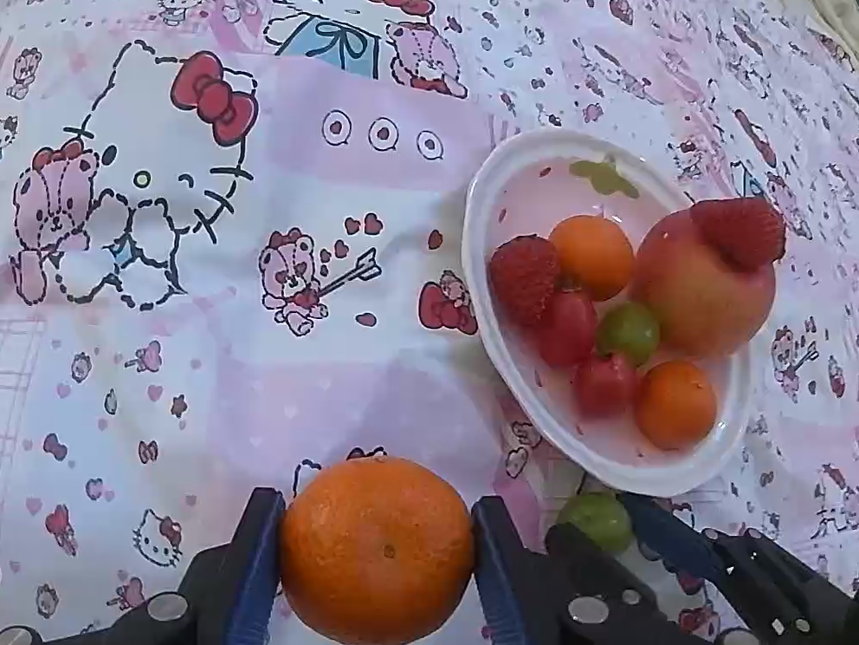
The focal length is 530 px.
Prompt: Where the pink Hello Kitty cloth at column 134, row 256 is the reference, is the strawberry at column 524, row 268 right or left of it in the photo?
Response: right

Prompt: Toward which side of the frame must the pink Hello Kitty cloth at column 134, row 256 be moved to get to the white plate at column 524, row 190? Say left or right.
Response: right

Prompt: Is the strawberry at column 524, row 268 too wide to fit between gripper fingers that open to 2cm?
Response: yes

